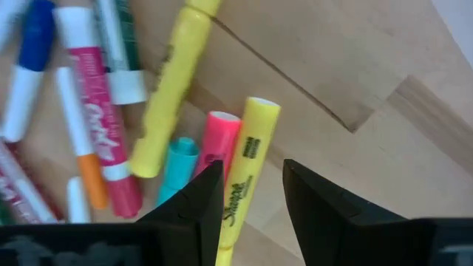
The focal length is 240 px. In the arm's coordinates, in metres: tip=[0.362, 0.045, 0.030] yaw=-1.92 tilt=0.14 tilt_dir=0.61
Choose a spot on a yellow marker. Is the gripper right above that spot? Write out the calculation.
Yellow marker: pixel (254, 133)
Spot straight below the gripper: (258, 153)
Error right in the image ≈ -0.003 m
Error up in the image ≈ 0.011 m
Image right, in the arm's axes = (cos(yaw), sin(yaw)) = (cos(-1.92), sin(-1.92)) = (-0.342, -0.940)
Image up, in the arm's axes = (-sin(yaw), cos(yaw)) = (0.940, -0.342)
Move = error right * image right + error up * image up = -0.003 * (-0.342, -0.940) + 0.011 * (0.940, -0.342) = (0.011, -0.001) m
Goal = tip + move = (0.362, 0.045) + (0.011, -0.001) = (0.373, 0.044) m
Length of the move = sqrt(0.011^2 + (-0.001)^2) = 0.011 m
Lined up (within 0.02 m)? 0.011 < 0.02, so yes
